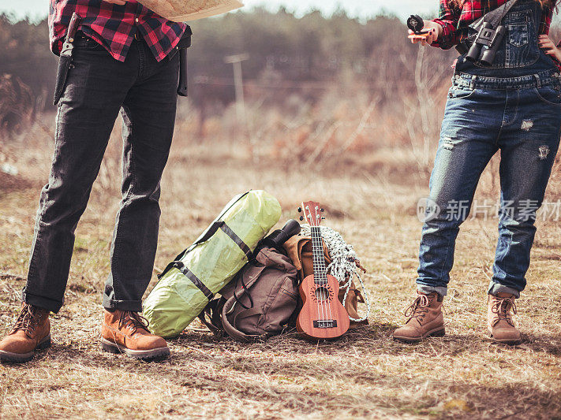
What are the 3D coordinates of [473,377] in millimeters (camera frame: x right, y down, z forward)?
(741, 644, 2057)

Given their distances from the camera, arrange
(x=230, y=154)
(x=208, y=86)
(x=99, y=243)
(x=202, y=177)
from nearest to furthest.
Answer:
(x=99, y=243) → (x=202, y=177) → (x=230, y=154) → (x=208, y=86)

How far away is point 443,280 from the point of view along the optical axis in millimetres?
2520

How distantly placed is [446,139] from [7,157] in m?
5.25

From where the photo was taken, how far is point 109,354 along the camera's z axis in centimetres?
242

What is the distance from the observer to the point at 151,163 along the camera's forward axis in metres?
2.42

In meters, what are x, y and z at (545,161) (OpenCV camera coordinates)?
(1.17, -0.21, 2.38)

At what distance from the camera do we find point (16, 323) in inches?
90.5

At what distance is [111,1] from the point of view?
2071mm

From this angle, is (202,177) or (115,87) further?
(202,177)

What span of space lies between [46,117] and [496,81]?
210 inches

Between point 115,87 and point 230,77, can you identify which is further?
point 230,77

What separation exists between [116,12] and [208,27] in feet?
65.8

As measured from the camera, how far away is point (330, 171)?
10.2m

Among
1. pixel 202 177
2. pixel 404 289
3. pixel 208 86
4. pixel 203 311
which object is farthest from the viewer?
pixel 208 86

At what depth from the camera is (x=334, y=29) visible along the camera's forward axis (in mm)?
22175

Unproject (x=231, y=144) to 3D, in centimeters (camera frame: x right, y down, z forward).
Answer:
(-128, -171, 1396)

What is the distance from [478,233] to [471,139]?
235 centimetres

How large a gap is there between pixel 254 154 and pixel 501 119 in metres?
8.20

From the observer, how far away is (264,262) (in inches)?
106

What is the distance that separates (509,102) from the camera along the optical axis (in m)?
2.35

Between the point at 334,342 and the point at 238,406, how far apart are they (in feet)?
2.59

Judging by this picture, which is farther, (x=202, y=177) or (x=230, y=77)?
(x=230, y=77)
